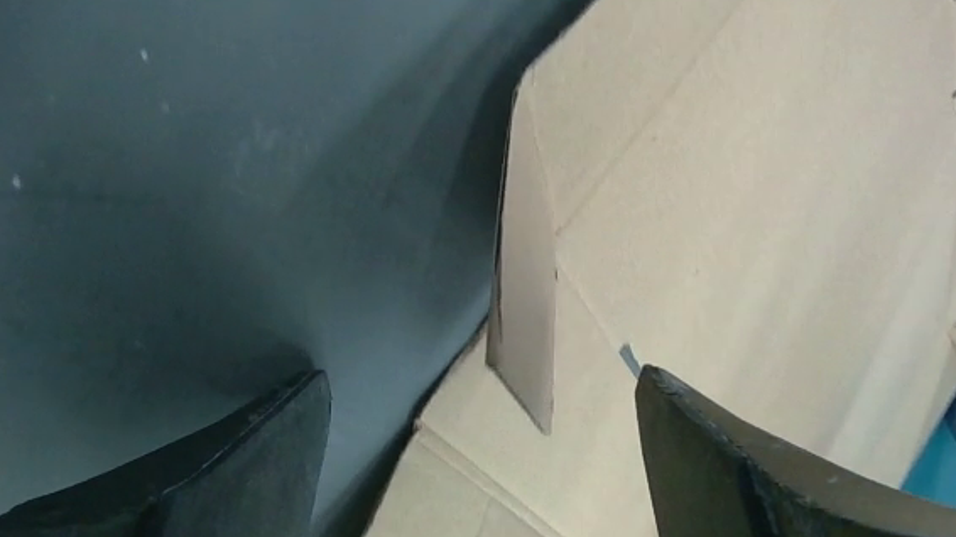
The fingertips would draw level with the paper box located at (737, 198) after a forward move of 4.1 inches.
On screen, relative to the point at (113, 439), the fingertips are higher.
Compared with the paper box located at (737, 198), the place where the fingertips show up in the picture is lower.
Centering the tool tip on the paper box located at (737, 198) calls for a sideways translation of 3.7 inches to the right.
